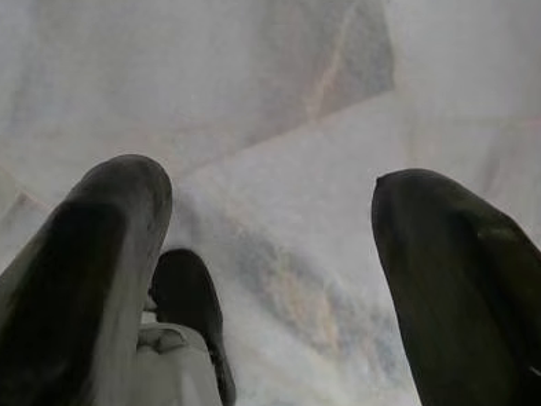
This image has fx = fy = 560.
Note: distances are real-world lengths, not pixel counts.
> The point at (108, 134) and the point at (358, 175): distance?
Straight line: 0.308 m.
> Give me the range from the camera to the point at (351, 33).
Approximately 0.680 m.
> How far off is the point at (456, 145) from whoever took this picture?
Maybe 0.683 m.
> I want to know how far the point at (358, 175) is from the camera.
0.675 m.
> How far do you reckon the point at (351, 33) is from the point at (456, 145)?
I get 0.186 m.
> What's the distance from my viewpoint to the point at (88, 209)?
0.072 m from the camera.
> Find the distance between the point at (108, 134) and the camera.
It's about 0.665 m away.
